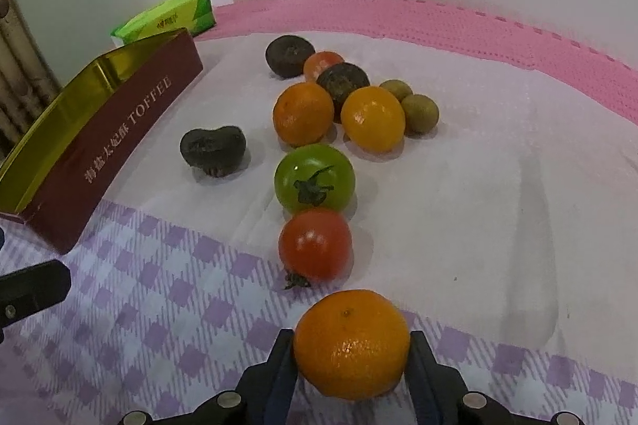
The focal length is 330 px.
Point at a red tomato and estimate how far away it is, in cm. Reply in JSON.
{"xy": [315, 243], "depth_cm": 12.6}
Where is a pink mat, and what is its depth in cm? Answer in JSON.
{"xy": [558, 40], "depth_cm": 26.7}
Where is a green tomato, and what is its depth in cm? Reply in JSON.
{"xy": [314, 177], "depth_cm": 13.6}
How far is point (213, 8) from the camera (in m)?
0.40
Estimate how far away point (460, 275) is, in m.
0.14
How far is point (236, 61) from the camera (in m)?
0.27
